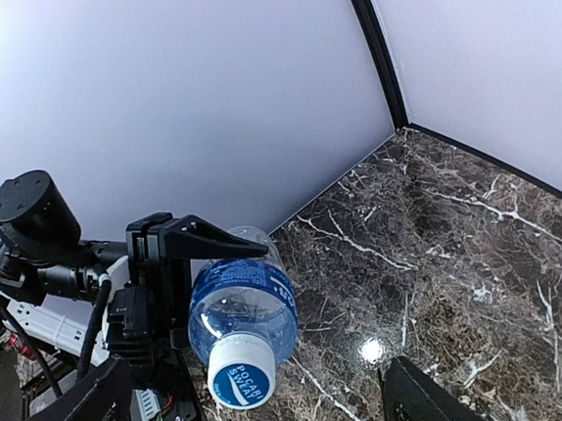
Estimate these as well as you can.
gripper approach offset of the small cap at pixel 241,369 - 25 millimeters
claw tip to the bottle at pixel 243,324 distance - 72 millimeters
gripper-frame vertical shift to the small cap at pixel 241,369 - down by 29 millimeters
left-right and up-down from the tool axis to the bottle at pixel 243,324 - left by 8 millimeters / down by 38 millimeters
